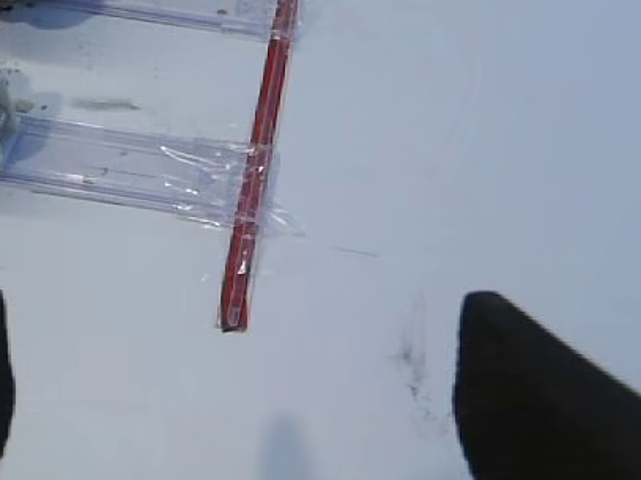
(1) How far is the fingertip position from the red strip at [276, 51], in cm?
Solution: 26.0
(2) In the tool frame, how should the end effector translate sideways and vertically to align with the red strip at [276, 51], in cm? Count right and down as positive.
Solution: (2.2, 2.3)
